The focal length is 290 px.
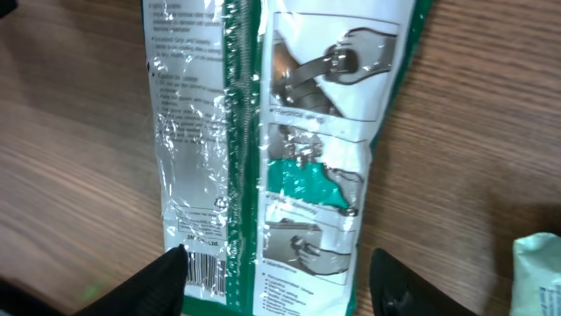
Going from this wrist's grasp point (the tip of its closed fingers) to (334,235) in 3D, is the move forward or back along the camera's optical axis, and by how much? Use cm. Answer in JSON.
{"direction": "forward", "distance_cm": 5.0}

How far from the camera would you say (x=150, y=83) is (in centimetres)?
15.9

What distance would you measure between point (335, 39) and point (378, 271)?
3.40 inches

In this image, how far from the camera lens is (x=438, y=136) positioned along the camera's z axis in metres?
0.131

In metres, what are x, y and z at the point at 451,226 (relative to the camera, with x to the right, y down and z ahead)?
(0.089, 0.035, 0.143)

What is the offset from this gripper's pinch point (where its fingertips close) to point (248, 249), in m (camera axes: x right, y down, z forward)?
(-0.018, 0.022, 0.080)

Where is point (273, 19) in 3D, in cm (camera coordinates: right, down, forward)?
(-0.2, -5.8, 11.9)

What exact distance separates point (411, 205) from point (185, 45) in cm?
14.1

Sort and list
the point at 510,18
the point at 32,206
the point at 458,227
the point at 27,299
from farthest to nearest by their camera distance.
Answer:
the point at 27,299, the point at 32,206, the point at 458,227, the point at 510,18

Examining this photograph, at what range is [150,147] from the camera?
19.4cm

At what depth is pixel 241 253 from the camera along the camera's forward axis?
17.9 cm

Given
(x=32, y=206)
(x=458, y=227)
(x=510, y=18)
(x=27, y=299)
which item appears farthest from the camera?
(x=27, y=299)

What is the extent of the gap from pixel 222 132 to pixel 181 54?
4.4cm

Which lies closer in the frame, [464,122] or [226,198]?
[464,122]

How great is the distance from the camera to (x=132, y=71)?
176 mm

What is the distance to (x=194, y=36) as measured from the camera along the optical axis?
13.7cm

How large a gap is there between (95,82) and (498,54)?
0.225 m

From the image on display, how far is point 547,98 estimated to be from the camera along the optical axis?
112 millimetres

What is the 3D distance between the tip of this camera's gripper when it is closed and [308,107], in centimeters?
6.6

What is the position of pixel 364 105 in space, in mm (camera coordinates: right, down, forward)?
(36, -21, 118)

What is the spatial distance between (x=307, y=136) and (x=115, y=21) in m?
0.136

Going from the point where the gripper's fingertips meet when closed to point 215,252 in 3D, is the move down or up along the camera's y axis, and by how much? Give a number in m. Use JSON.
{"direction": "down", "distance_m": 0.028}

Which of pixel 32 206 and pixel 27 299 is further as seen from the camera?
pixel 27 299

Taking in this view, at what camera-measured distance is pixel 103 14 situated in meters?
0.168

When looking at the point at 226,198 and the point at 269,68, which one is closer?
the point at 269,68

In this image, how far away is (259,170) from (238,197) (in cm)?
2.4

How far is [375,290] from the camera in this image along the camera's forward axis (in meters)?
0.090
